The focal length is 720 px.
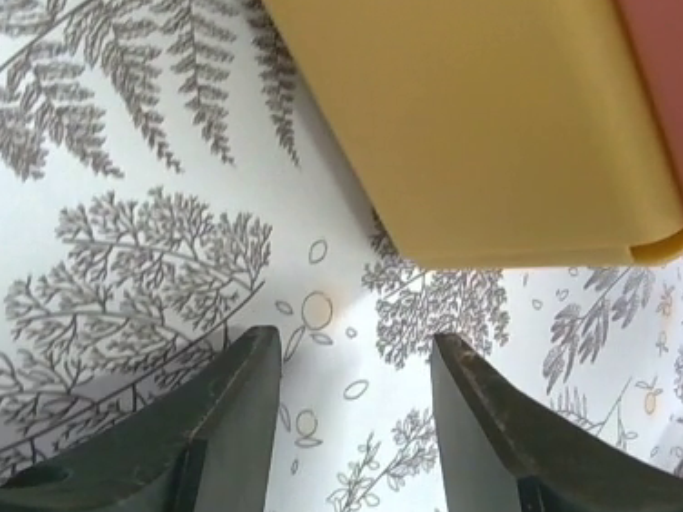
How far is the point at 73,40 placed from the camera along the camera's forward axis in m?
0.132

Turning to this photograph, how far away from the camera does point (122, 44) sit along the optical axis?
0.455ft

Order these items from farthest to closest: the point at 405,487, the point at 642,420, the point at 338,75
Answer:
the point at 642,420
the point at 405,487
the point at 338,75

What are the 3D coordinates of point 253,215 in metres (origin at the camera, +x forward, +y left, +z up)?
(0.156, 0.019, 0.009)

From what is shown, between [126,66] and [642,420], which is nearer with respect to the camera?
[126,66]

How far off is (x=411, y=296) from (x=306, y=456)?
51 mm

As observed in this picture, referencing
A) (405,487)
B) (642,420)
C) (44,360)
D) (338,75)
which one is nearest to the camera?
(44,360)

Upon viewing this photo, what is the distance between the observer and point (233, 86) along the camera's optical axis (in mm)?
155

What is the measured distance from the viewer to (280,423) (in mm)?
158

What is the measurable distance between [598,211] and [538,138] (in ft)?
0.053

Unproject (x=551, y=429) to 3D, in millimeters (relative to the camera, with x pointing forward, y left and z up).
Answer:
(90, -27, -22)

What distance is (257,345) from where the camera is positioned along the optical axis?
0.130 m

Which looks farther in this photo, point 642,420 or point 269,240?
point 642,420

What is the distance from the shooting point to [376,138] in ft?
0.498

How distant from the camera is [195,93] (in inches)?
5.85

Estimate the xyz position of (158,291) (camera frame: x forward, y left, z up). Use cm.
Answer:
(14.1, 3.6, -0.7)

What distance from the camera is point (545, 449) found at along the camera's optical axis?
0.274 ft

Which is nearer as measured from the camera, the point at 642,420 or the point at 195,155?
the point at 195,155

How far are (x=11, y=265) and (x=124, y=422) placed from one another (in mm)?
45

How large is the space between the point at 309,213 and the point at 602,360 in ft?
0.456

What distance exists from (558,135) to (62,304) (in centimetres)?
9.1

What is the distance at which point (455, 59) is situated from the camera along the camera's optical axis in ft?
0.402

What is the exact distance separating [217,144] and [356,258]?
46mm
